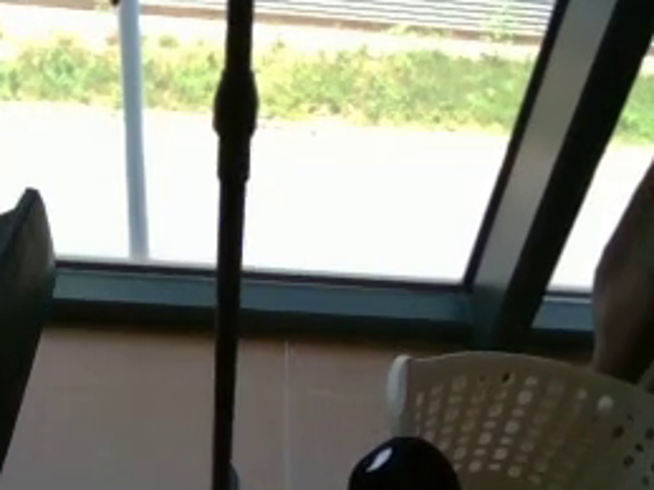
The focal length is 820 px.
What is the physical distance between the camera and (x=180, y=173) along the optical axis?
156.5 centimetres

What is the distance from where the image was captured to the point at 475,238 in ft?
5.694

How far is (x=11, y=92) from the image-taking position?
1428 mm

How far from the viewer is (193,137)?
4.992ft

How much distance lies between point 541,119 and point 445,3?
0.260 meters

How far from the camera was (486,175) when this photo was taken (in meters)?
1.645

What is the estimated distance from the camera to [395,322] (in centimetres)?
156.2

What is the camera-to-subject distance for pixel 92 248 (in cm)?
162.9

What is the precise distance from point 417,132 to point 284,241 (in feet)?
1.149

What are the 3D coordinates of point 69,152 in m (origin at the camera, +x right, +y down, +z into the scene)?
(-0.483, -0.172, 1.518)

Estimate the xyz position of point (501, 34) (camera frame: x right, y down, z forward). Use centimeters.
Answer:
(30.3, -36.7, 144.9)

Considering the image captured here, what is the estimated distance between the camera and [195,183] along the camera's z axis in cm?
158.3

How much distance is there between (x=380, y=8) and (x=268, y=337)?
60.7cm

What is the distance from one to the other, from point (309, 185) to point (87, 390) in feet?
1.915

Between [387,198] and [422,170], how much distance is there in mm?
92

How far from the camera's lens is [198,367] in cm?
140.0

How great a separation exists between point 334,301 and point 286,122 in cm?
34.8

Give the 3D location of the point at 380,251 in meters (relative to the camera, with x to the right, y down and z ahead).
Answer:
(0.110, 0.015, 1.727)
